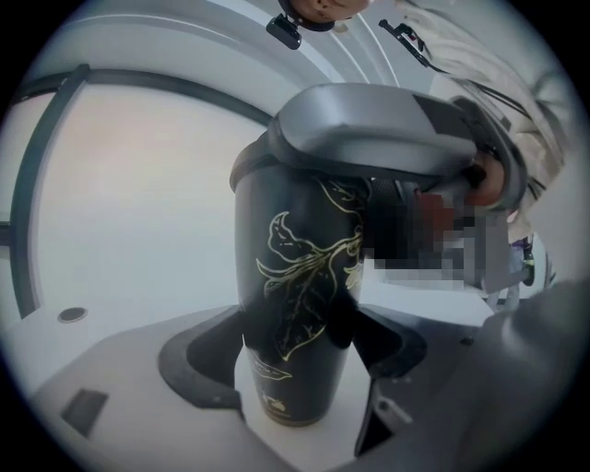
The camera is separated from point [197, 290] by 563 mm.
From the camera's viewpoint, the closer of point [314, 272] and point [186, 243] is point [314, 272].
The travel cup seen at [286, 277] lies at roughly 73 mm from the camera.
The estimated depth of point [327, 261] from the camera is 74 mm.
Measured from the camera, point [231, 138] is 703 mm away.
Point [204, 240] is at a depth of 605 mm.
